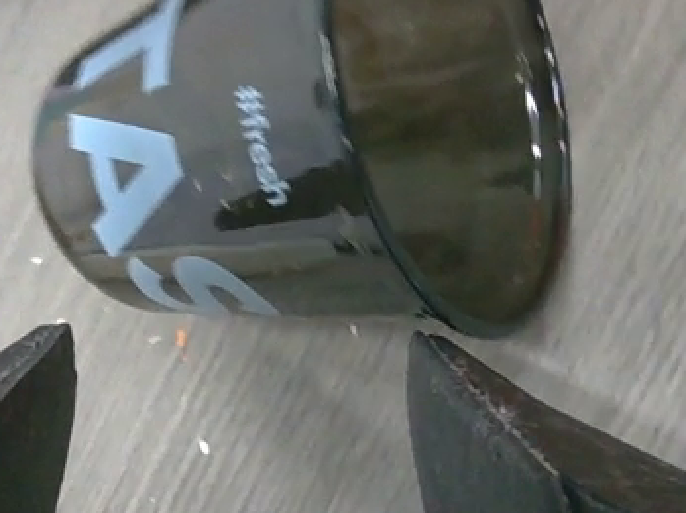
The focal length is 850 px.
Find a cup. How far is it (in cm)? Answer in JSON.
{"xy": [303, 130], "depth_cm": 12.2}
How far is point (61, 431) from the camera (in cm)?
14.2
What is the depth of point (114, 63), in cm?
15.7
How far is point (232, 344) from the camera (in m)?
0.217
